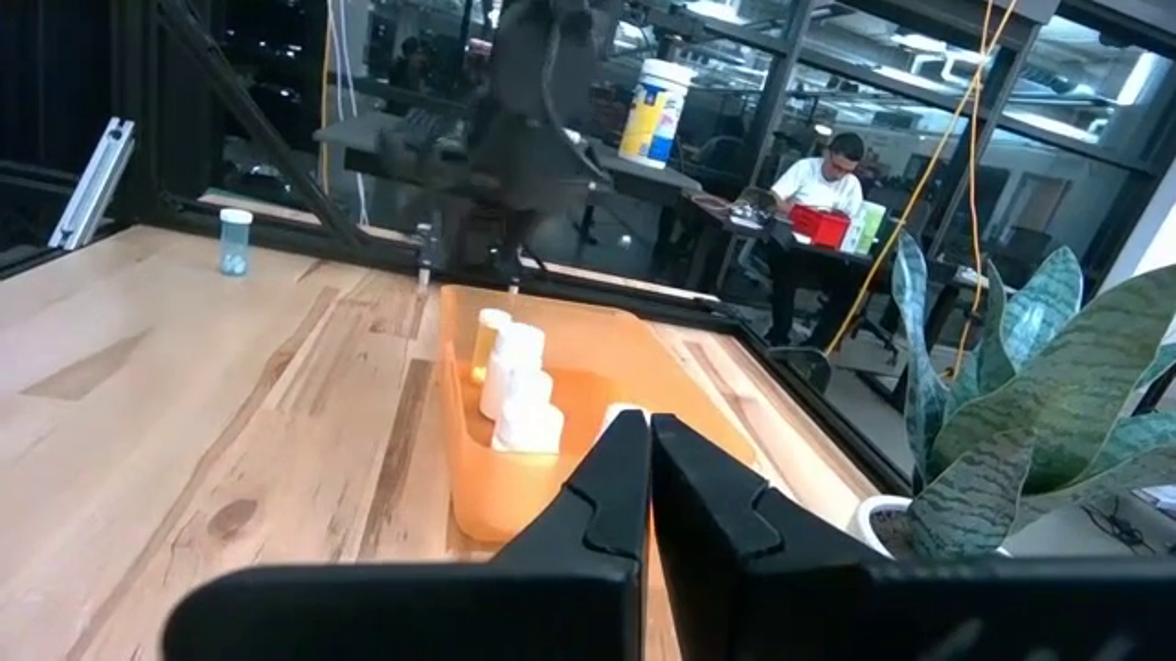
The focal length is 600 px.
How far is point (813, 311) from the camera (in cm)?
319.7
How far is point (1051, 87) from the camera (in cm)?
358.0
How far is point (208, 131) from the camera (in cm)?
66.9
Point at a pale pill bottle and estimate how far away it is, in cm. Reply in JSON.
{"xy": [234, 217], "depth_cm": 56.9}
